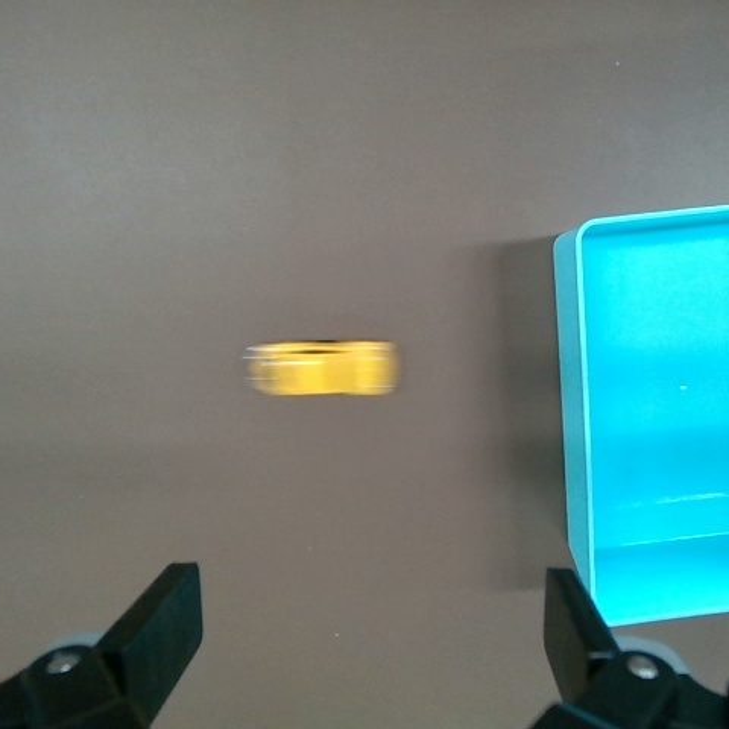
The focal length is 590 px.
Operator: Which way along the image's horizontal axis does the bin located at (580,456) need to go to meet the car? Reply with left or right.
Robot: left
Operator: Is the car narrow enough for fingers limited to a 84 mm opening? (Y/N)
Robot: Y
